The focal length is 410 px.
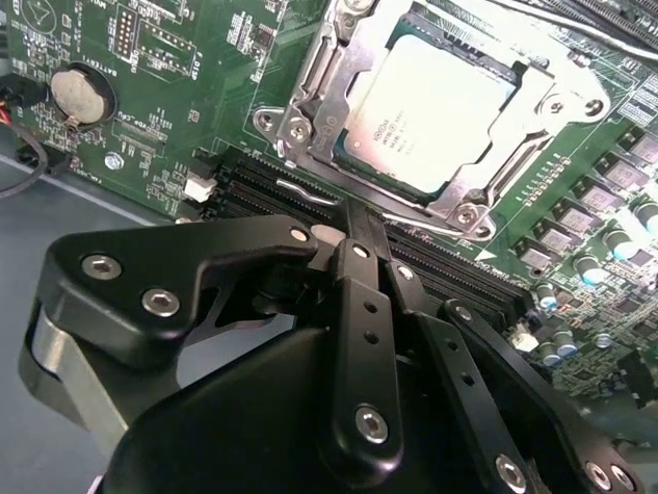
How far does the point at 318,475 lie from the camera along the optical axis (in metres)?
0.06

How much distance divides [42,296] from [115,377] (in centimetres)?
1.9

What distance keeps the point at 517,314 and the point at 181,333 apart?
15.2 centimetres

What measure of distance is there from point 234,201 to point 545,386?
0.13 metres

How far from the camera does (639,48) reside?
0.12 meters

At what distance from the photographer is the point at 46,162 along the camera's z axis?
0.530 feet

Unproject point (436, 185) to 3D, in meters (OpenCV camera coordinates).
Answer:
(0.039, -0.022, 0.150)

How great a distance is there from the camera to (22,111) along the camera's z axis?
166 millimetres

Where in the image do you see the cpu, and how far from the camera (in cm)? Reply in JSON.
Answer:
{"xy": [429, 113], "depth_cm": 13.4}

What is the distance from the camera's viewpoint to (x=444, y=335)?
9.9 cm

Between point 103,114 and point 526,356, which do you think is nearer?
point 103,114

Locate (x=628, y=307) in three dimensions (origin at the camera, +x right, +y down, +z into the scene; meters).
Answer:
(0.131, 0.026, 0.178)

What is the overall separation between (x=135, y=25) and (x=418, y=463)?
0.16 metres

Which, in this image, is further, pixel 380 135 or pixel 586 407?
pixel 586 407

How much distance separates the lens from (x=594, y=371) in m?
0.21

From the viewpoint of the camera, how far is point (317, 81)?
0.445 ft

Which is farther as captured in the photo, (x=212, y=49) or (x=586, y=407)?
(x=586, y=407)

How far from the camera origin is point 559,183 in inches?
5.93

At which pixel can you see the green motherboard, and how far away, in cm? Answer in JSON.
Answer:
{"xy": [184, 59], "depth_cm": 14.4}
